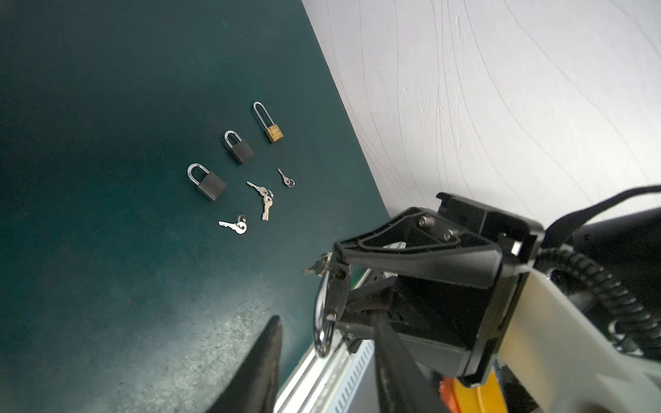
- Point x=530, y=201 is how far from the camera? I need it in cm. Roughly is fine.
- About 55 cm from the camera.
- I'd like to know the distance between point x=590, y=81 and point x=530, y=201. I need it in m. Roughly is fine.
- Close to 0.24 m.
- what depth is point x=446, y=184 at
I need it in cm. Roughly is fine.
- Approximately 63 cm.
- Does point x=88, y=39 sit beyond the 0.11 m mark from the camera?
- yes
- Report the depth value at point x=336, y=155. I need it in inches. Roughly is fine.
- Close to 23 in.
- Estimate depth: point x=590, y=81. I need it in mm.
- About 436 mm from the camera.
